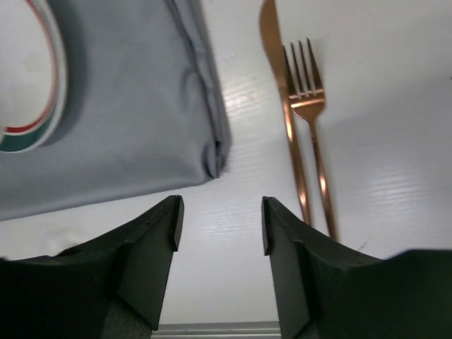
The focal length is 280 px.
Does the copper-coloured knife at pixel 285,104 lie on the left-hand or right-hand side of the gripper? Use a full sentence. Relative to the gripper, the copper-coloured knife at pixel 285,104 is on the right.
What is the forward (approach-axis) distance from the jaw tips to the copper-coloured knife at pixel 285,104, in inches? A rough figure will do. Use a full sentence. The copper-coloured knife at pixel 285,104 lies ahead of the gripper tips, along the gripper axis, by 4 in.
